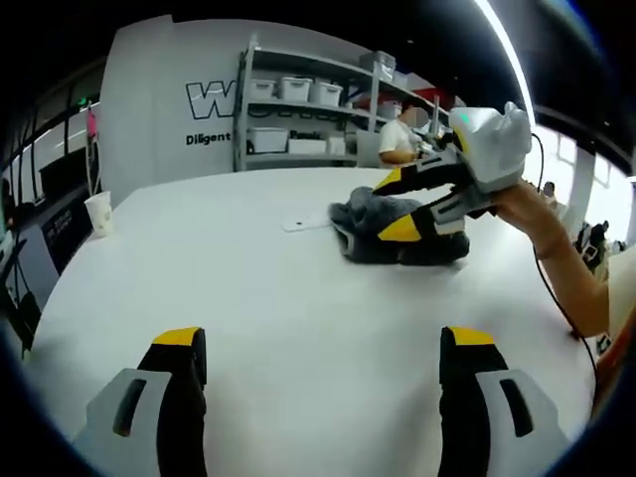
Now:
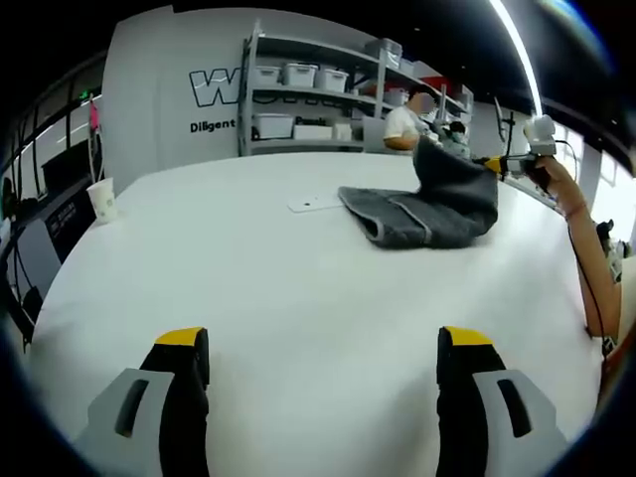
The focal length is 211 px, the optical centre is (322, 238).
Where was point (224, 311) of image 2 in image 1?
[219, 328]
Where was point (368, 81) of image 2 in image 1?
[362, 95]
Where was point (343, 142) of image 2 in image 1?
[337, 156]
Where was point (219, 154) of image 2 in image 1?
[214, 167]
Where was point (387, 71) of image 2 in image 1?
[380, 83]
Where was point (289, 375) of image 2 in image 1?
[280, 388]
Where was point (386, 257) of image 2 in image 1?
[374, 275]
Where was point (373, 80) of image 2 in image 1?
[366, 94]
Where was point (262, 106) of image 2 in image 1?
[257, 120]
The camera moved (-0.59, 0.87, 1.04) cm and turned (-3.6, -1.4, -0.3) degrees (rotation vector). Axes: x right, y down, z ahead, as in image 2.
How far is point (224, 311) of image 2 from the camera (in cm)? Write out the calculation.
Match in image 1: (219, 328)
Lens distortion: too large to triangulate
Depth by eye ≈ 15.9 cm
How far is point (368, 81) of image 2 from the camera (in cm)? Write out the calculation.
Match in image 1: (362, 95)
Lens distortion: too large to triangulate
Depth by eye ≈ 245.7 cm
